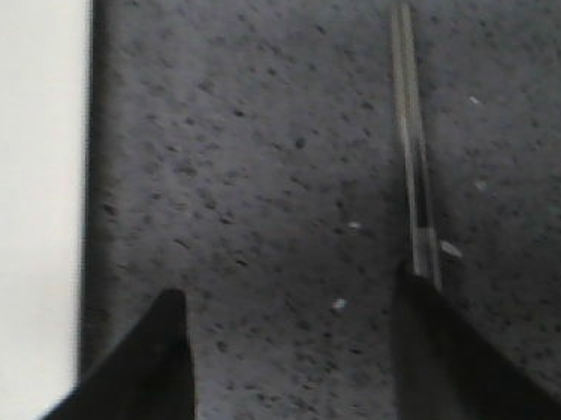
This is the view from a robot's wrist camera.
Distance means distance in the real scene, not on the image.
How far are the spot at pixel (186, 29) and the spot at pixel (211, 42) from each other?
0.9 cm
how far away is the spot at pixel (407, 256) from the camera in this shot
23.0 cm
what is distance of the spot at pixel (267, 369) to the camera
22.5 cm
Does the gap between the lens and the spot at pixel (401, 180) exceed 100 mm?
Yes
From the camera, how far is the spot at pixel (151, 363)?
9.1 cm
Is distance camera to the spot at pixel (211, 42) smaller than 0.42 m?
Yes
